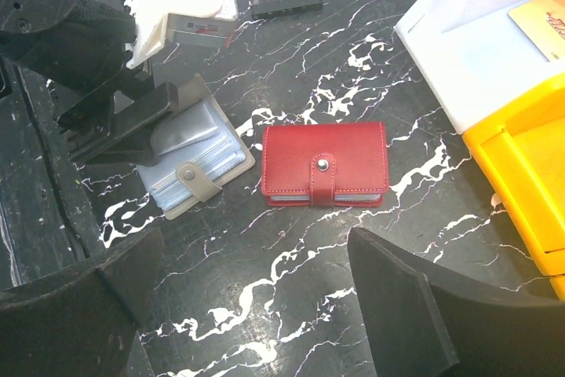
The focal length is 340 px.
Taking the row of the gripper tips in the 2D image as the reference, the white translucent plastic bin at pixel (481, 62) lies above it.
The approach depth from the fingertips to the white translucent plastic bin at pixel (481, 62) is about 0.21 meters.
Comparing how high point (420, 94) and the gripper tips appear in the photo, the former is higher.
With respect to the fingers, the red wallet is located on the right.
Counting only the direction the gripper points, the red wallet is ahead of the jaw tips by 0.12 meters.
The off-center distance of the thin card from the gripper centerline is 0.28 meters to the right.
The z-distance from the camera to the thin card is 0.31 meters.
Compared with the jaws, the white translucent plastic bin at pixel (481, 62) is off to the right.
